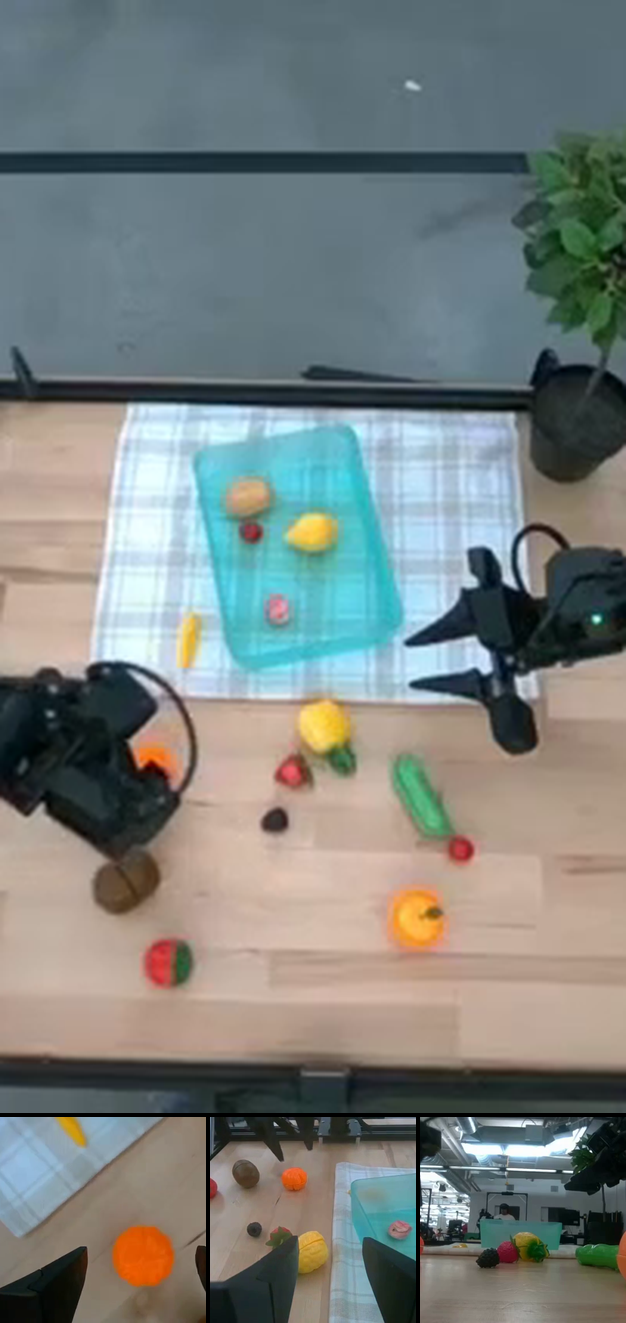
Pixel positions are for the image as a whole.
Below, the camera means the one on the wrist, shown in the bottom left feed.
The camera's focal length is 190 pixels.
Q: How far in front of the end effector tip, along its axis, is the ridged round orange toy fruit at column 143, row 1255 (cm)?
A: 2.3 centimetres or so.
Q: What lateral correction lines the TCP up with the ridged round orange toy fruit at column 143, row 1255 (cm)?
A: That's 0.7 centimetres to the right.
